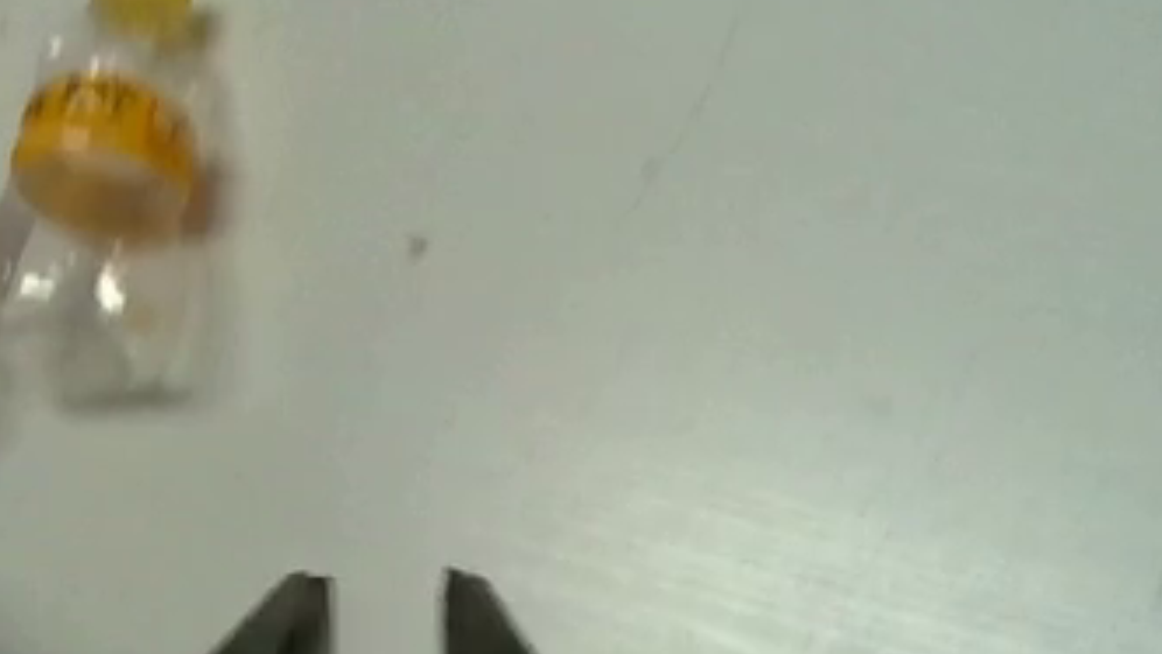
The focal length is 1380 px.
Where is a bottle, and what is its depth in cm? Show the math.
Pixel: (82, 260)
Edges: (16, 144), (195, 203)
Size in pixels = sqrt((195 - 16)^2 + (203 - 144)^2) = 188 px
True size: about 5.7 cm
Distance = focal length * true size / size in pixels = 1380 * 5.7 / 188 = 41.8 cm
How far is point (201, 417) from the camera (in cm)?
43.2
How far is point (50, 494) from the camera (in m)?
0.45
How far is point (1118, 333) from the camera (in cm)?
33.8
